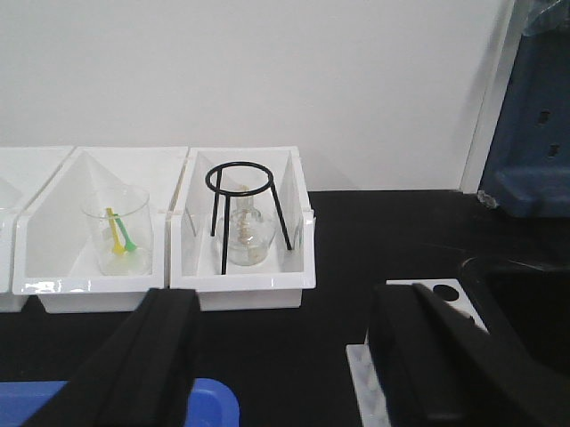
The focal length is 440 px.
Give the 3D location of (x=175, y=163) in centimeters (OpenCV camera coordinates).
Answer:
(-14.9, -5.0, 59.7)

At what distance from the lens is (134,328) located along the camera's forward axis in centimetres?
9.0

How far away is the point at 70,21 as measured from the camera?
0.598 m

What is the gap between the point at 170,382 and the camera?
0.264ft

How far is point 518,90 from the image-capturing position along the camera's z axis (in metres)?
0.637

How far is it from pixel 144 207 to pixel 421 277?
13.94 inches

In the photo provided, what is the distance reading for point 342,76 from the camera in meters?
0.651

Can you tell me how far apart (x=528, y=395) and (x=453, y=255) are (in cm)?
57.6

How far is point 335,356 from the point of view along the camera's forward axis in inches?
18.32

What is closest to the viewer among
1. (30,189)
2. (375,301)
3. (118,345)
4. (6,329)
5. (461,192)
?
(118,345)

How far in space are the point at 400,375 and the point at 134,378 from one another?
0.049 metres

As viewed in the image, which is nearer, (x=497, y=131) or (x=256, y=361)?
(x=256, y=361)

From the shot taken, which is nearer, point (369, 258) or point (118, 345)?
point (118, 345)

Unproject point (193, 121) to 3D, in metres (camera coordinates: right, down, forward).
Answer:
(-0.142, -0.121, 0.679)

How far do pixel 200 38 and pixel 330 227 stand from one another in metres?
0.326

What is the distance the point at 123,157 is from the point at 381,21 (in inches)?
16.01

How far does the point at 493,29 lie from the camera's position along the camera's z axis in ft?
2.039

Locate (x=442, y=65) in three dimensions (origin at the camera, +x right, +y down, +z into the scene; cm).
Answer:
(22.5, -19.6, 64.7)

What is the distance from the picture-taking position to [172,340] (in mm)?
88

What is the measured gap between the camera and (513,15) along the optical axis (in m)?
0.599

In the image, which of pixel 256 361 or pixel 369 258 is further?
pixel 369 258

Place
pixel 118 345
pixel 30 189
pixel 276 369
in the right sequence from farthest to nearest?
pixel 30 189 > pixel 276 369 > pixel 118 345

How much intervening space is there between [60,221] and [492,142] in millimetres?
622
